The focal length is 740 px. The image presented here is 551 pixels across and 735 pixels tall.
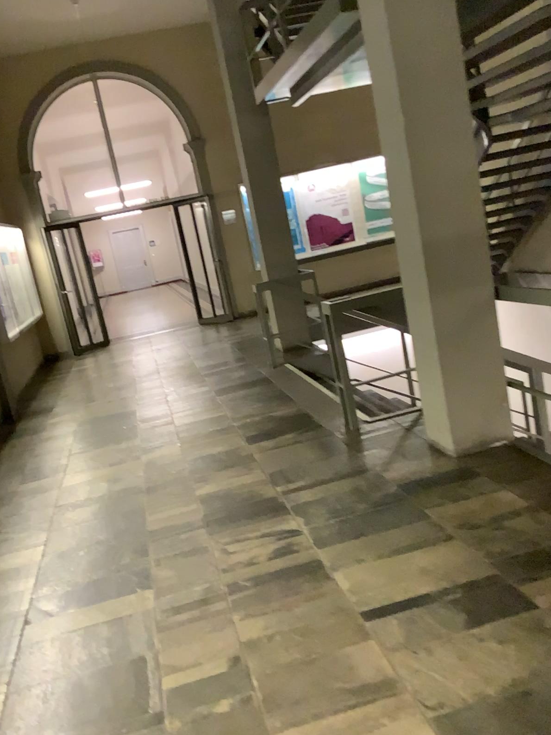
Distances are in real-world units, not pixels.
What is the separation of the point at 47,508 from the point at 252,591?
2.01m

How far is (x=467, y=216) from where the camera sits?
155 inches

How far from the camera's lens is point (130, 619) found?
309 cm

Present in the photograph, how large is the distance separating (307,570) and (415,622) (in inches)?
26.1

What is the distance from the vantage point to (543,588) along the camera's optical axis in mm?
2713

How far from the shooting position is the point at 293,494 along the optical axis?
13.5 ft

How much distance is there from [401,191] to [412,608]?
2.23 meters

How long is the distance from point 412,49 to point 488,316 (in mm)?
1459

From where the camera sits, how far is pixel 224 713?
2.34 m

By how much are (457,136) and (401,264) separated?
28.1 inches

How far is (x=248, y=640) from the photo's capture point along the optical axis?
8.99 ft

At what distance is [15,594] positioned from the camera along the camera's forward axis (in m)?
3.53

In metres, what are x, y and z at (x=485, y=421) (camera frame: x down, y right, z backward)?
(0.31, 1.19, -4.22)

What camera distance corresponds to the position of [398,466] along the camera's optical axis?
4201 millimetres

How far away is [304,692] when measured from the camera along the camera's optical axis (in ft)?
7.77

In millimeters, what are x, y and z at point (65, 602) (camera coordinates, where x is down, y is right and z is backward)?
(1076, -967, -3340)

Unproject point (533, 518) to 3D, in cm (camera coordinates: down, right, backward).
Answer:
(67, 114, -328)

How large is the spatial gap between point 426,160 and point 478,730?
2803 millimetres
